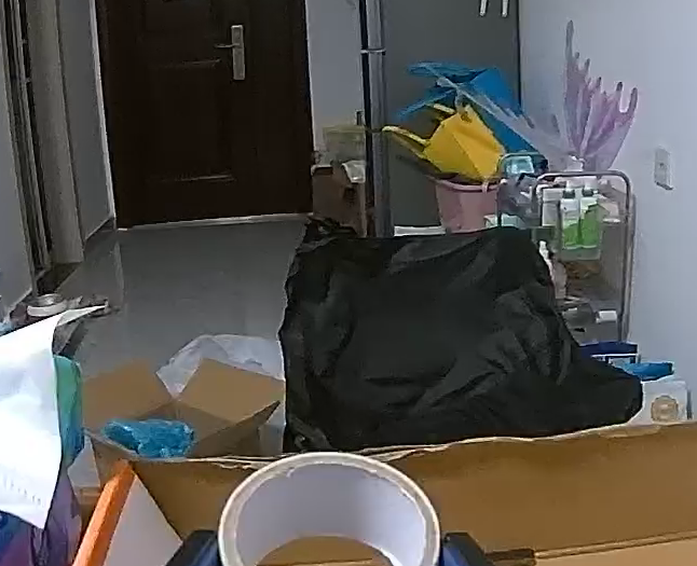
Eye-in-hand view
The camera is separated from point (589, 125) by 2.16 meters.
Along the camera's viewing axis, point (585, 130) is 2.20 meters out.
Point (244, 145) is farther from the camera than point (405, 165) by 1.66 meters.
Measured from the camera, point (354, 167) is 3.93 meters away.
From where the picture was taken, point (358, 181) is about 3.89 meters away.
